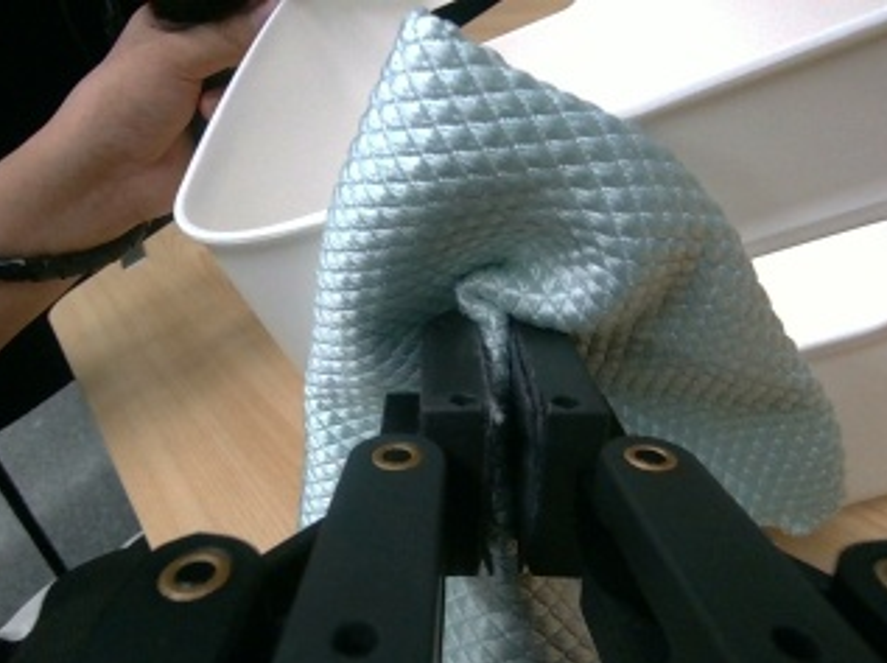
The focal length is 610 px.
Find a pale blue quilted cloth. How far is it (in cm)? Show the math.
Pixel: (535, 211)
Endpoints: (324, 267), (755, 275)
Span in the image = sqrt((755 - 324)^2 + (275 - 267)^2) = 431 px
Actual span ≈ 6.7 cm
Distance from the camera = focal length * actual span / span in the image = 610 * 6.7 / 431 = 9.5 cm
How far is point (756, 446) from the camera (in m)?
0.120
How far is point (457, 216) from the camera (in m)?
0.088
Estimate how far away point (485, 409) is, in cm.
7.7
